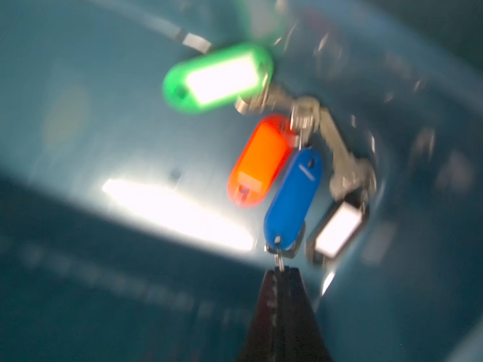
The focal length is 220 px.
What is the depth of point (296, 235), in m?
0.110
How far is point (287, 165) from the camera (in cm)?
11.9
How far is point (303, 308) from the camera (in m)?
0.071
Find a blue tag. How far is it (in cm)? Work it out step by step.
Location: (302, 165)
Edges: (277, 191), (309, 206)
Size in the image = √((309 − 277)² + (206 − 191)²) = 35 px
Actual size ≈ 1.7 cm
Depth = focal length × actual size ÷ size in the image = 220 × 1.7 ÷ 35 = 10.7 cm
